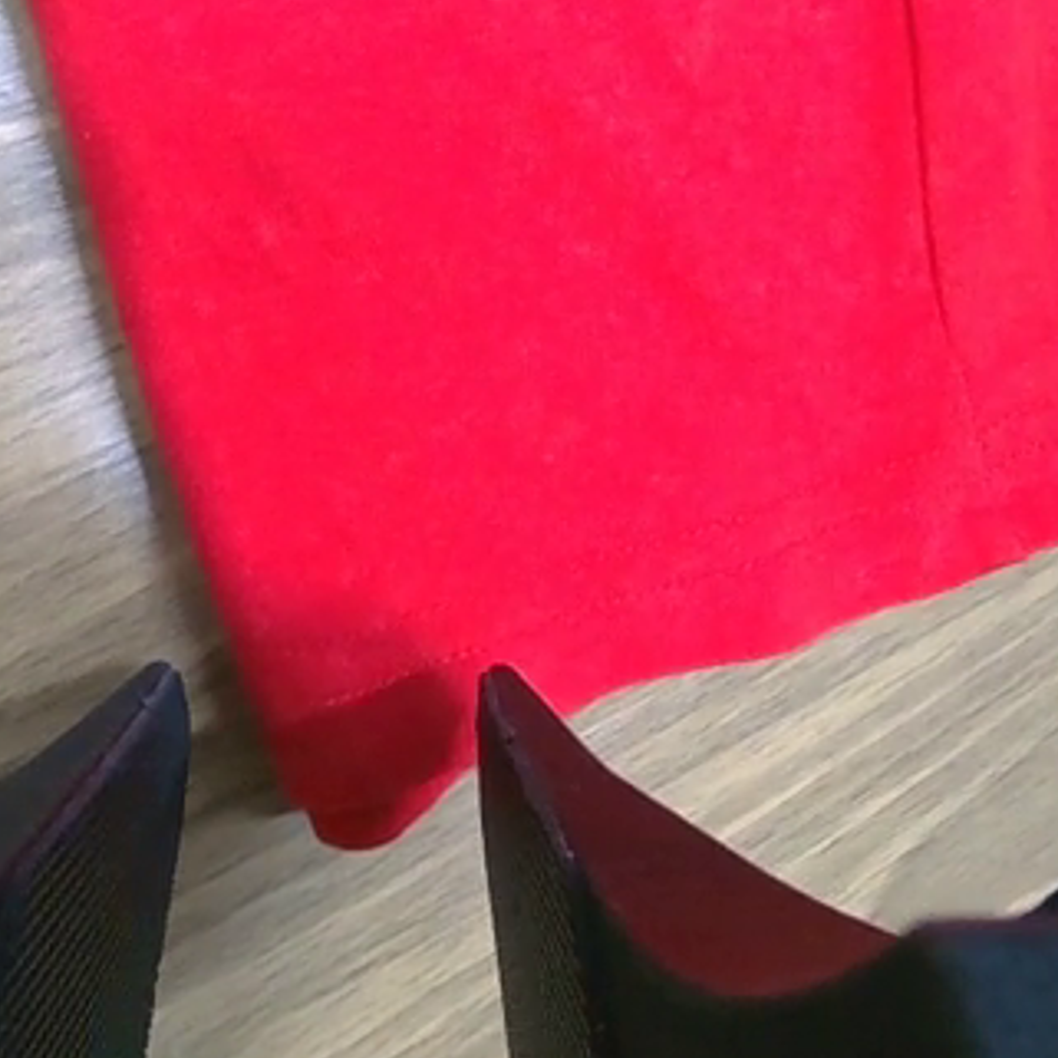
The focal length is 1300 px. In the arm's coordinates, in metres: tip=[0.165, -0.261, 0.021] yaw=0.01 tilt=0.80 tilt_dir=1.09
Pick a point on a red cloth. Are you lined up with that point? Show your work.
Red cloth: at (703, 192)
Going straight down, the gripper lands at: (300, 683)
Offset right in the image ≈ 0.057 m
Offset up in the image ≈ 0.058 m
Image right, in the arm's axes = (cos(yaw), sin(yaw)) = (cos(0.01), sin(0.01)) = (1.000, 0.010)
Image up, in the arm's axes = (-sin(yaw), cos(yaw)) = (-0.010, 1.000)
Move = offset right × image right + offset up × image up = 0.057 × (1.000, 0.010) + 0.058 × (-0.010, 1.000) = (0.056, 0.059) m
Goal = tip + move = (0.165, -0.261) + (0.056, 0.059) = (0.221, -0.202) m
Length of the move = √(0.056² + 0.059²) = 0.081 m
Lined up (within 0.02 m)? 0.081 ≥ 0.02, so no
